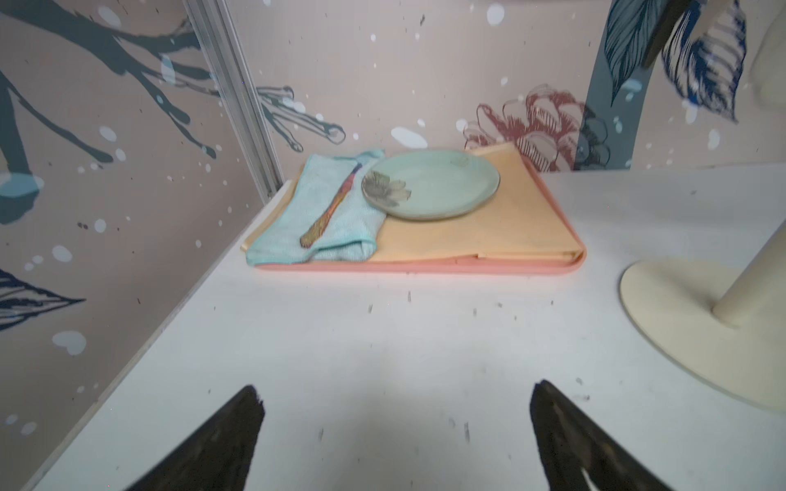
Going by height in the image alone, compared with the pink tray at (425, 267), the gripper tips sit lower.
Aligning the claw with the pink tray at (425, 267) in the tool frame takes 3.7 cm right and 7.1 cm down.
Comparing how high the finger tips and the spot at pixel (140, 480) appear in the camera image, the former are higher.
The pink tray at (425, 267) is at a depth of 29.8 cm.
